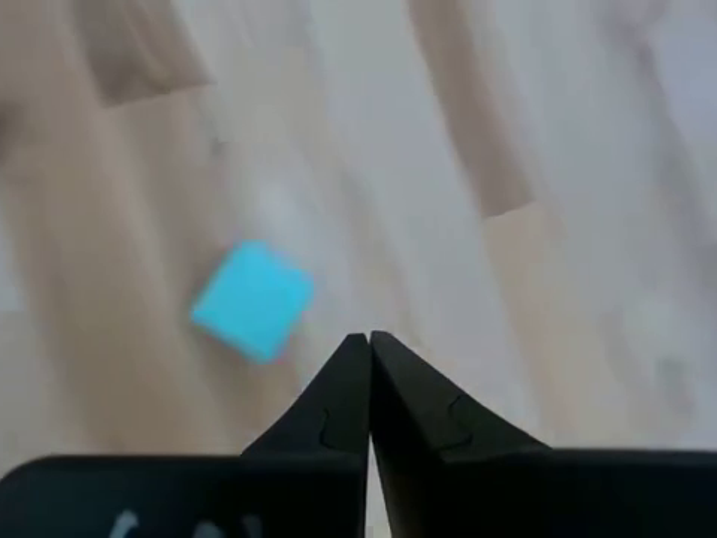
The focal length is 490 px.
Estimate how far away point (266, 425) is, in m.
0.17
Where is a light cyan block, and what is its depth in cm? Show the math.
Position in the image: (251, 304)
Edge pixels: (226, 343), (282, 256)
Span in pixels = √((282 - 226)² + (343 - 256)²) = 103 px
Real span ≈ 3.6 cm
Distance = focal length · real span / span in pixels = 490 · 3.6 / 103 = 17.1 cm
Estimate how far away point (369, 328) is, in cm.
17.9
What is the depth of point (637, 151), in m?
0.22
